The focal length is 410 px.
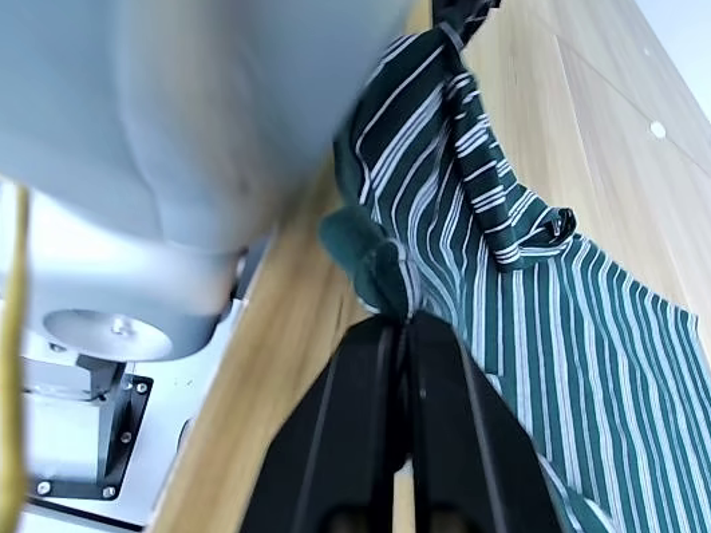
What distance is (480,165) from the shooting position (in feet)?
0.864

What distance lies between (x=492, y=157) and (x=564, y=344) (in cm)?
12.7

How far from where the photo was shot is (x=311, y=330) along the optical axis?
17.1cm

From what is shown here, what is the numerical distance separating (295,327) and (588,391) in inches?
7.40

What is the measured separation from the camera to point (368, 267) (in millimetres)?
100

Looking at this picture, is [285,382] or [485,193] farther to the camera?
[485,193]

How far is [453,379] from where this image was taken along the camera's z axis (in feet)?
0.221

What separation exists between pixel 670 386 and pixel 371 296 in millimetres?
304

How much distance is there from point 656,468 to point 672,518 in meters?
0.027

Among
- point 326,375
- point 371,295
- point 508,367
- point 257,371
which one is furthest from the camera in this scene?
point 508,367

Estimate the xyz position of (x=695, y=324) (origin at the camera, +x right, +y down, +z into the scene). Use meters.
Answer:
(0.302, 0.052, 0.355)

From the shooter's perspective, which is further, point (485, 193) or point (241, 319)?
point (485, 193)

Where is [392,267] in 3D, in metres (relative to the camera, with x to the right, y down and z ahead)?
(0.009, 0.000, 0.096)

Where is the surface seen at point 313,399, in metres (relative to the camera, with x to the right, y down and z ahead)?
(-0.007, 0.022, 0.066)

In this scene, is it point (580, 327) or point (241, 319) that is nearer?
point (241, 319)

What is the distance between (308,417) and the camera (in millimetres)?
64

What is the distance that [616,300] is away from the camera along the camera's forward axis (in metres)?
0.307

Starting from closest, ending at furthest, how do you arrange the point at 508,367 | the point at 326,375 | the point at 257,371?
the point at 326,375, the point at 257,371, the point at 508,367

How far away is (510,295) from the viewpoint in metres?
0.249

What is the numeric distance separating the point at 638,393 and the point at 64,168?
324 mm

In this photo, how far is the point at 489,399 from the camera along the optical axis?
0.065m

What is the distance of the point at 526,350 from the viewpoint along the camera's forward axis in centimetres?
23.4
